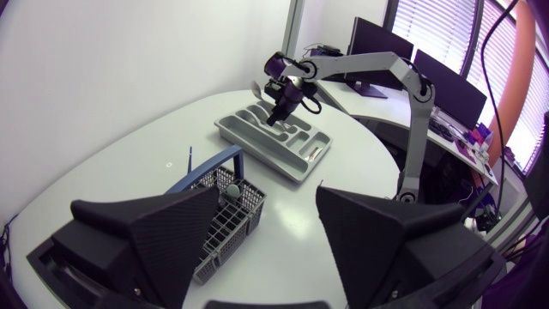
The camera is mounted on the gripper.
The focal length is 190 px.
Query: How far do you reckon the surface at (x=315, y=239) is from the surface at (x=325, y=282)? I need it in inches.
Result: 4.7 in
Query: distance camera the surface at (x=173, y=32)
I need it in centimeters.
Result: 60.8 cm
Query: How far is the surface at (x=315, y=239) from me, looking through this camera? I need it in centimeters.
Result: 42.4 cm
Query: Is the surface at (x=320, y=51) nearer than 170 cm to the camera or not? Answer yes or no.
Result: yes
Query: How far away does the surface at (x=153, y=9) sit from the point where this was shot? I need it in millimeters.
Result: 482 mm
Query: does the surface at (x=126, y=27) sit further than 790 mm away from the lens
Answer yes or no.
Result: no
